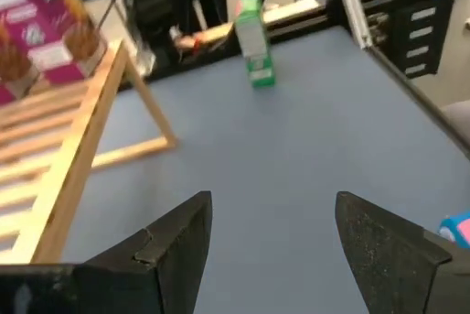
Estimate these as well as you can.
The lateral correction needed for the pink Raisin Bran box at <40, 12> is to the left.
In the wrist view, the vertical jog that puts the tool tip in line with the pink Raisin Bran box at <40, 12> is 8.2cm up.
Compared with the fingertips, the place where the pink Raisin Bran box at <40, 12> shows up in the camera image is higher.
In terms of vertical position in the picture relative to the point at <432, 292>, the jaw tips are further up.
